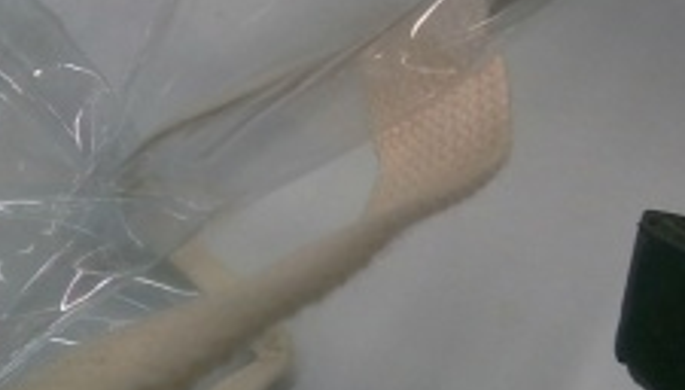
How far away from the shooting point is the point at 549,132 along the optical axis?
27.9cm

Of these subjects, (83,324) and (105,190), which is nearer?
(83,324)

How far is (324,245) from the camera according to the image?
0.204 m

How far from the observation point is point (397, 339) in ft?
0.633

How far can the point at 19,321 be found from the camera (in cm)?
15.9

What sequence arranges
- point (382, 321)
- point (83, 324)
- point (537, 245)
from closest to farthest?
point (83, 324), point (382, 321), point (537, 245)

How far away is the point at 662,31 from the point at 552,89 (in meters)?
0.094

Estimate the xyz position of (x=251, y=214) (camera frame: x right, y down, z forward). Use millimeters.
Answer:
(-30, 6, 213)

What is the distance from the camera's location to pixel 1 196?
19.3 cm

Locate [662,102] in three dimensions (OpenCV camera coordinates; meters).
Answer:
(0.136, -0.040, 0.311)

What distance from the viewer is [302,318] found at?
19.0cm

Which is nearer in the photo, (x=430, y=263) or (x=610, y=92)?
(x=430, y=263)

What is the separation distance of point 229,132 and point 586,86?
0.163 meters

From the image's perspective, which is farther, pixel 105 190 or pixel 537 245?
pixel 537 245

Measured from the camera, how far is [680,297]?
0.255 ft

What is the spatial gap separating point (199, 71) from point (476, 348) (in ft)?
0.481

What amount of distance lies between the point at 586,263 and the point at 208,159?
0.130 meters

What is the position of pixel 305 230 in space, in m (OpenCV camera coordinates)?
(-0.013, 0.011, 0.214)

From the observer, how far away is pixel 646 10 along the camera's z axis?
37.1 cm

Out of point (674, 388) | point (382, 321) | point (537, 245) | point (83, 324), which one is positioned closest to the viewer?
point (674, 388)

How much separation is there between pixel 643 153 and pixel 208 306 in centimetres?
19.2

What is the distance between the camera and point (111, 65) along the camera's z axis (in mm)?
251
